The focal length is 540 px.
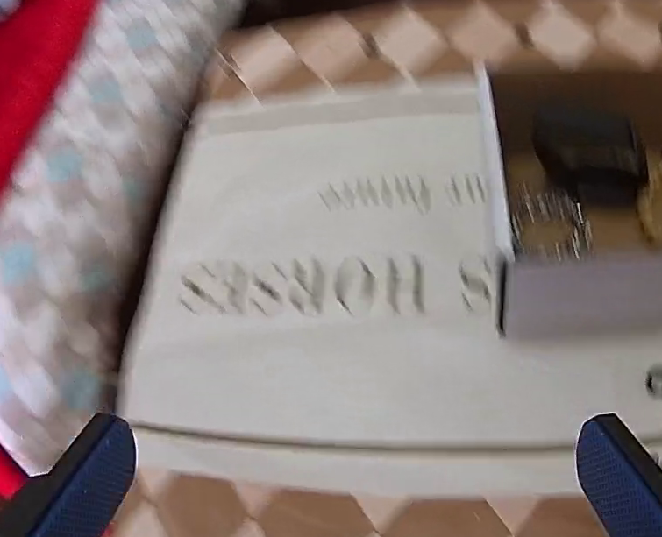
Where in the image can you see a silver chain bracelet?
[551, 222]

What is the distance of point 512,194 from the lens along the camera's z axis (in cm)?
29.5

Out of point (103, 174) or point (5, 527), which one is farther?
point (103, 174)

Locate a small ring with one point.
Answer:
(658, 382)

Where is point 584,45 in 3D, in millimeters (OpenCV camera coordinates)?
(190, -168, 349)

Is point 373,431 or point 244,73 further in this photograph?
point 244,73

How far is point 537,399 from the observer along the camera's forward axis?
9.26 inches

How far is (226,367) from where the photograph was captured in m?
0.284

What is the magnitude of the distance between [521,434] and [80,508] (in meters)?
0.200

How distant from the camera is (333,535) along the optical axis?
0.738 feet

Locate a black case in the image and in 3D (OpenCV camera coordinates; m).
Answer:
(591, 152), at (0.134, -0.060, 0.251)

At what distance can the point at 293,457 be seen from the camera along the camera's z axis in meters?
0.250

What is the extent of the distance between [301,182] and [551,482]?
23.0 cm

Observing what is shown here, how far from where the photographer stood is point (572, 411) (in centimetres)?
22.7

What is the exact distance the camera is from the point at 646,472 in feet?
0.263

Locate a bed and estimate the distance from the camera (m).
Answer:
(43, 60), 0.441 m

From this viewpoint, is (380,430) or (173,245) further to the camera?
(173,245)

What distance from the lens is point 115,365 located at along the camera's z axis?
377 mm

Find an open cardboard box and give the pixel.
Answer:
(657, 279)

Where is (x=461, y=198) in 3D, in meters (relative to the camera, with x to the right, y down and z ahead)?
(0.076, -0.041, 0.305)

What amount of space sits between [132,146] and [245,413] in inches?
10.70

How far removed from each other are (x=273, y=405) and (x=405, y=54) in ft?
0.899
